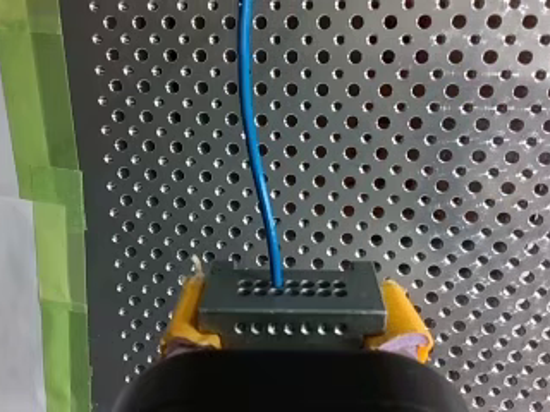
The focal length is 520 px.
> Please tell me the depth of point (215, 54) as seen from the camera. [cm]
~33.9 centimetres
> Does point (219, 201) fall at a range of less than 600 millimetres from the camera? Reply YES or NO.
YES
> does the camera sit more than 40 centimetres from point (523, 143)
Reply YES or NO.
NO
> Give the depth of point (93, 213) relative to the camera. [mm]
~386 millimetres
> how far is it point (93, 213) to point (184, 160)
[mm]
~84 millimetres
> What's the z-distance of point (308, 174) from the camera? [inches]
~13.8 inches
